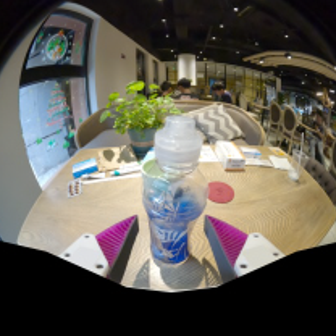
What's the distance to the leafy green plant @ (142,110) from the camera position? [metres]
0.484 m
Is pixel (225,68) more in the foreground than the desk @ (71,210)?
no
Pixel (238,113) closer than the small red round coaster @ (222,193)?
no
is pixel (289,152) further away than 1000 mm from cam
yes
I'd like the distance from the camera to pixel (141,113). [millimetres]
489 mm
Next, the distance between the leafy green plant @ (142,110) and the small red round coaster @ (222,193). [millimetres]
390 mm
